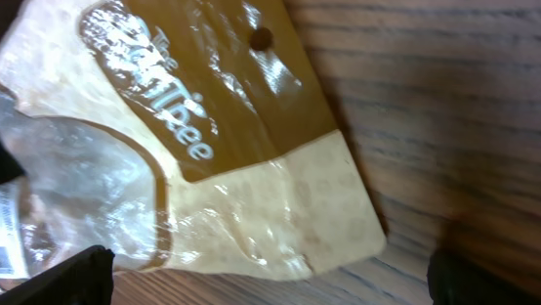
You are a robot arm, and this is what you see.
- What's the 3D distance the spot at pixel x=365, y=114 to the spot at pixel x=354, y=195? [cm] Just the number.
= 2.8
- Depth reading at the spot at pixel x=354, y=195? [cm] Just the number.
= 11.0
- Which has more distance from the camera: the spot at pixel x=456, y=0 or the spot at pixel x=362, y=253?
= spot at pixel x=362, y=253
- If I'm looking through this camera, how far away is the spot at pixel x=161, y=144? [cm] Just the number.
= 12.3
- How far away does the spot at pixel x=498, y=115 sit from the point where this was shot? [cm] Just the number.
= 8.8
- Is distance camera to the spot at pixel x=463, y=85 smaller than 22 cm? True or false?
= true
